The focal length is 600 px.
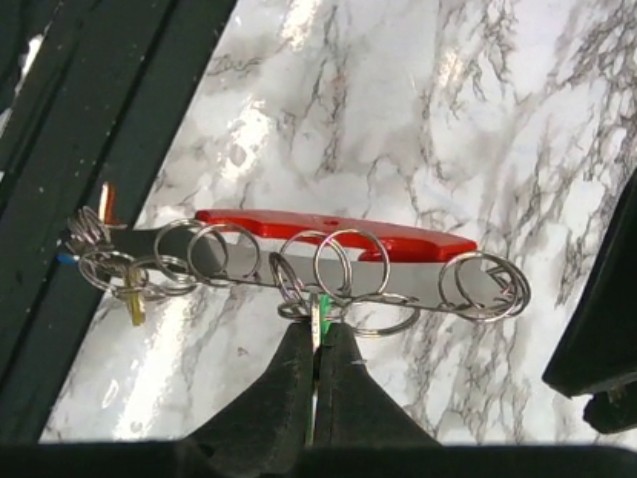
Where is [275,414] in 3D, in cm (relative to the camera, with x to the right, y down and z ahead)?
(-0.6, 2.6, 9.0)

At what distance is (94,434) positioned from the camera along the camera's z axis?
16.89 inches

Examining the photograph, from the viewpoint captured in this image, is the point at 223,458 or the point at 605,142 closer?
the point at 223,458

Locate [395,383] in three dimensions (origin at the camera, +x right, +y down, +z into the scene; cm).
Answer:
(6.6, 12.3, 50.8)

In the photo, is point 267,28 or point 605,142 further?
point 605,142

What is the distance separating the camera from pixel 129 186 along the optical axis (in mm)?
427

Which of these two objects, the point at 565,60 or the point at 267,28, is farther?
the point at 565,60

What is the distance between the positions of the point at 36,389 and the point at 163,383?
3.32 inches

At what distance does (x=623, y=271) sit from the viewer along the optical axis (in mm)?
190

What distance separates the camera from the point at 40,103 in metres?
0.402

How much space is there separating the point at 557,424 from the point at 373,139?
33.6cm

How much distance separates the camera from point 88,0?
0.406 m

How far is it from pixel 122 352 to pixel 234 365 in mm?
82

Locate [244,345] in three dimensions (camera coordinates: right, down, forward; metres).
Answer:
(-0.056, 0.081, 0.461)

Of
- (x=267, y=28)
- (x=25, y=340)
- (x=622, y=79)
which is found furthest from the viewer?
(x=622, y=79)

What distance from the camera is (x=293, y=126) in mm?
460

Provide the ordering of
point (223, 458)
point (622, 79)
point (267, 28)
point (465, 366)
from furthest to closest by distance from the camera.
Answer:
point (622, 79) → point (465, 366) → point (267, 28) → point (223, 458)

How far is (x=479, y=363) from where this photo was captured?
53.6cm

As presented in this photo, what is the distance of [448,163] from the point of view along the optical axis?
50.8cm

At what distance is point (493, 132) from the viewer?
1.709 feet

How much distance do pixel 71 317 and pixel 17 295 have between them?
3.6cm

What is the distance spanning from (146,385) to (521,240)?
1.119 ft

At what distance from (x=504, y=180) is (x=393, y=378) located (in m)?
0.199
